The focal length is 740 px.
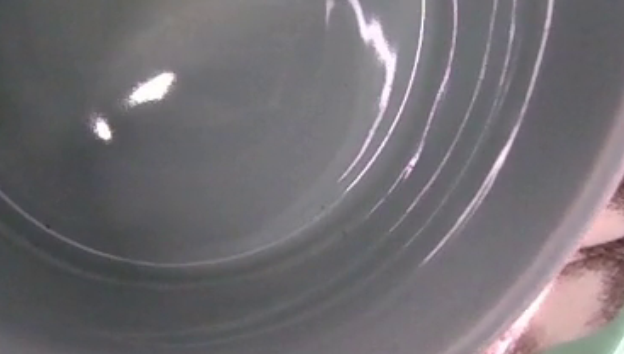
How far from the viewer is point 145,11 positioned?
5.24 inches

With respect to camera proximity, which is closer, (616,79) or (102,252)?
(616,79)

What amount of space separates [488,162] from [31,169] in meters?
0.080

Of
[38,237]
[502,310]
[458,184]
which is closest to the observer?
[502,310]

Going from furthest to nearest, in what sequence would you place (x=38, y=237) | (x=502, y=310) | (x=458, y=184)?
(x=38, y=237) > (x=458, y=184) > (x=502, y=310)

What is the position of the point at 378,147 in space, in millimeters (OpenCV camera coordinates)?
(11, -5, 136)

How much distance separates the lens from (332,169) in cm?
13.9

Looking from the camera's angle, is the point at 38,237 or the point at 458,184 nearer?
the point at 458,184

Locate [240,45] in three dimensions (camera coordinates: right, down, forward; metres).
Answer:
(-0.014, -0.024, 0.136)

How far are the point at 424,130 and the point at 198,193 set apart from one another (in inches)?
1.71

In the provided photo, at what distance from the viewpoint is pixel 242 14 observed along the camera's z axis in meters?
0.136

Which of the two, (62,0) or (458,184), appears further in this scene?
(62,0)

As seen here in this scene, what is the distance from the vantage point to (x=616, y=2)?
3.26 inches

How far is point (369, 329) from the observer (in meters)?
0.086

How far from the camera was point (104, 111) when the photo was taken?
13.4 centimetres

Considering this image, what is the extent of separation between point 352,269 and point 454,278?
23mm

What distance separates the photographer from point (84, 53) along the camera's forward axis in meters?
0.132

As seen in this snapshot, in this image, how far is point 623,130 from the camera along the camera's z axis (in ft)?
0.259

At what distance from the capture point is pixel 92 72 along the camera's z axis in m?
0.132

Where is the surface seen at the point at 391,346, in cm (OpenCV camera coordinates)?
(0.8, 1.8, 8.0)

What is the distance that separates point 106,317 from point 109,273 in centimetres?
2.4
